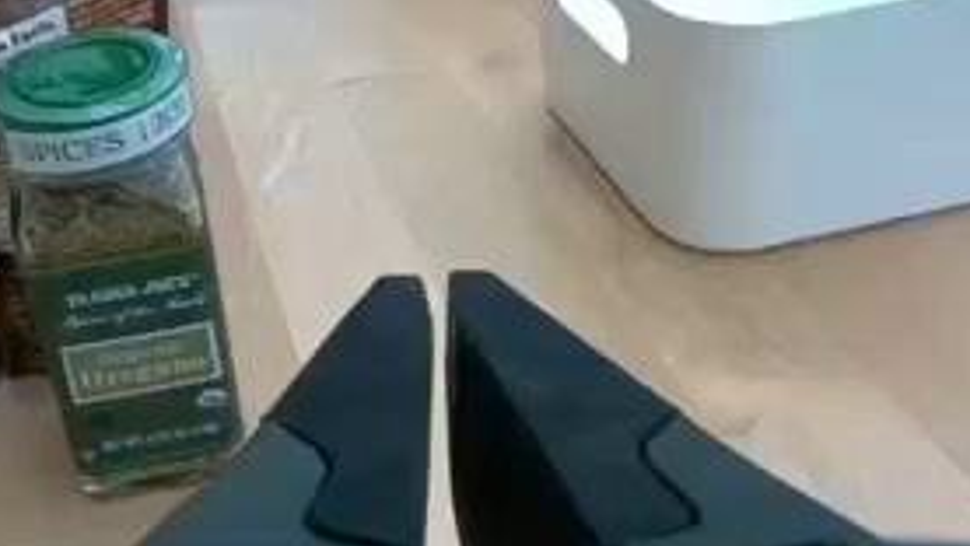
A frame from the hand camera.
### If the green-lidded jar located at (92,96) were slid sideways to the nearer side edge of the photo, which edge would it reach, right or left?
left

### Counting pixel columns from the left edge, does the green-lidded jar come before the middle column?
yes

